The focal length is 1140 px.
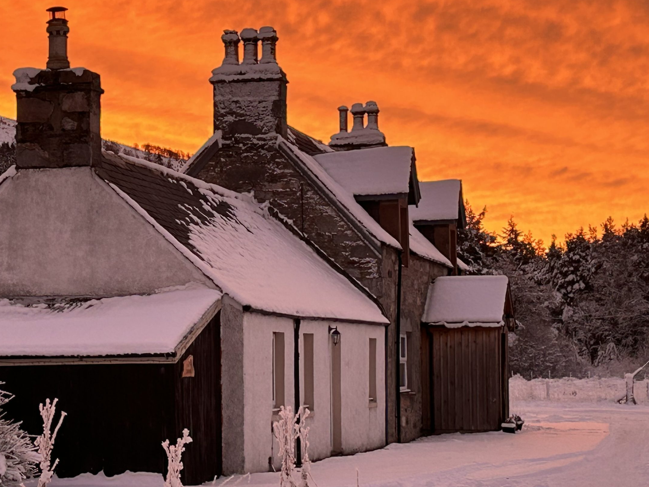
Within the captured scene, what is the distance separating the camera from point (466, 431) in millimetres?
28595

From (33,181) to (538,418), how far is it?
20.9 metres

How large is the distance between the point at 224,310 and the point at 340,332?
5.42 metres

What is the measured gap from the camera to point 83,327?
640 inches

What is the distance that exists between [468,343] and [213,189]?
8.75 meters

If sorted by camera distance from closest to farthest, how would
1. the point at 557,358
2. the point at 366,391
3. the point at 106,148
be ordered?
the point at 106,148, the point at 366,391, the point at 557,358

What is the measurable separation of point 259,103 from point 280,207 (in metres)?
2.50

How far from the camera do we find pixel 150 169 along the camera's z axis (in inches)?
804

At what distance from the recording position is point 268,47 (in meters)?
27.2

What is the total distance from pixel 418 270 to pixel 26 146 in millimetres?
13030

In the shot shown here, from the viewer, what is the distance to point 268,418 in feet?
60.3

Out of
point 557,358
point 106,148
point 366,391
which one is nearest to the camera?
point 106,148

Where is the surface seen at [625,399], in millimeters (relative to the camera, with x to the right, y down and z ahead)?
(11215, 5789, 43118)

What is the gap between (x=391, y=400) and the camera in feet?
85.2

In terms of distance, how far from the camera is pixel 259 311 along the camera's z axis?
17.4m

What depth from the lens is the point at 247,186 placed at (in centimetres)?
2600

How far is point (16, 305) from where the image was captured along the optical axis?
17486 millimetres

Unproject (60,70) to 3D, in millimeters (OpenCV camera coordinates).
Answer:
(-4237, -2773, 18003)

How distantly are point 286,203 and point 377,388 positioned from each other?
4619 millimetres

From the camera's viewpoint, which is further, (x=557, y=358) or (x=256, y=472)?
(x=557, y=358)

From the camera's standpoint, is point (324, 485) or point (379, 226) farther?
point (379, 226)

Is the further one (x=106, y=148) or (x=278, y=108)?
(x=278, y=108)

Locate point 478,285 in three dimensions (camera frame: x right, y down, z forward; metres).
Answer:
(3.96, 1.09, 29.47)
